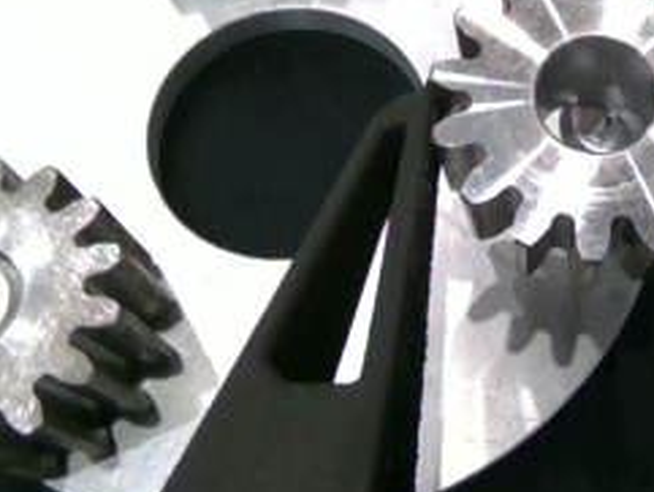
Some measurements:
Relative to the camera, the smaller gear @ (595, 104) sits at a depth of 11 centimetres.
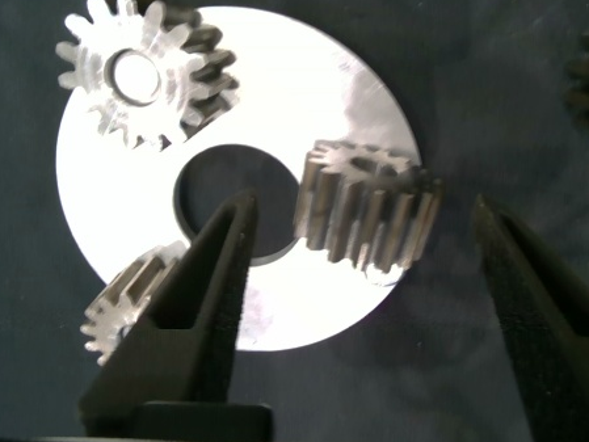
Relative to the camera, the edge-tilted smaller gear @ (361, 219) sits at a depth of 12 centimetres.
